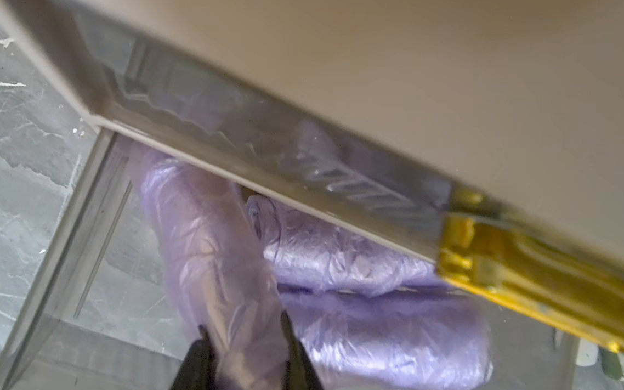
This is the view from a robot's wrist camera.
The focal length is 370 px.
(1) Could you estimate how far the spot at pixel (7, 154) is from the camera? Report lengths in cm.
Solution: It's roughly 16.8 centimetres from the lens.
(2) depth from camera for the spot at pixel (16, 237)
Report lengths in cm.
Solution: I'd say 17.1 centimetres.
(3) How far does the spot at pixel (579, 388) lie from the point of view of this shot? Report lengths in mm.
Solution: It's roughly 405 millimetres from the lens.
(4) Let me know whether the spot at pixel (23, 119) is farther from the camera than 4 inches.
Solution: yes
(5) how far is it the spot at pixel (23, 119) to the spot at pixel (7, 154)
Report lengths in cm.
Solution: Close to 1.9 centimetres.
